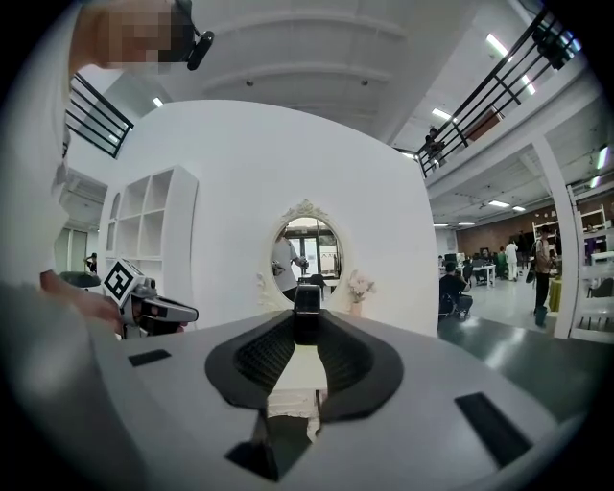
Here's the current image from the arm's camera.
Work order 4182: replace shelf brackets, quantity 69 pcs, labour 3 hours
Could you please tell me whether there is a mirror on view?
Yes, there is.
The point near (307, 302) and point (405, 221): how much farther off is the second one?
811 mm
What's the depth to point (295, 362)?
602 mm
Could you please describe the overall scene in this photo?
A wide-angle view from a gripper looks out over a grey surface towards a white wall with an ornate oval mirror and some pale flowers beside it. A person stands close by on the left, near white cubby shelves and a second device bearing a black-and-white square marker. On the right, a large open indoor space with several people lies beneath a railed upper level.
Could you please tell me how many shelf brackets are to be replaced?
69 pcs
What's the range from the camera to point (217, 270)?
871 mm
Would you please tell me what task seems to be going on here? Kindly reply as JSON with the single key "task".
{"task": "a person is using hand-held grippers at a table in front of a mirror"}
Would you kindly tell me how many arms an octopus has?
An octopus has eight arms.
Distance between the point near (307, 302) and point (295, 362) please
737 mm
